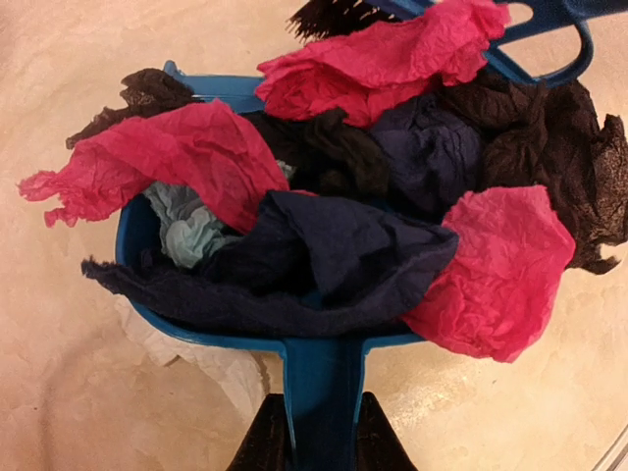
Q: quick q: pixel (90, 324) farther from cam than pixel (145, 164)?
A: yes
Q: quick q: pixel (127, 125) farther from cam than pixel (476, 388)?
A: no
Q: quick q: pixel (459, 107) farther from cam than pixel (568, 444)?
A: no
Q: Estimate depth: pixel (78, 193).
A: About 0.073 m.
